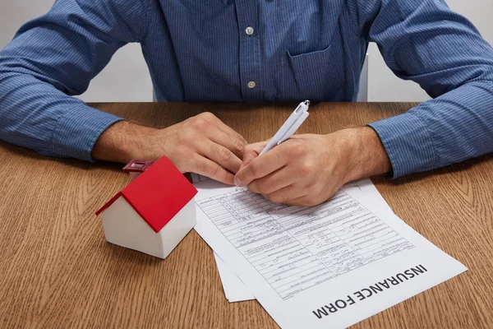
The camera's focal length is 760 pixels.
Which one's nearer, the spot at (x=79, y=189) or the model house?
the model house
Work out how far the shirt cuff at pixel (x=80, y=132) is from the camera's viewpoint. Answer in inches. Roughly is fine. Spell it out.
forty-three inches
Find the distance between the pen and the camera. Answer in inches. Roughly is fine. Spell it out.
thirty-eight inches
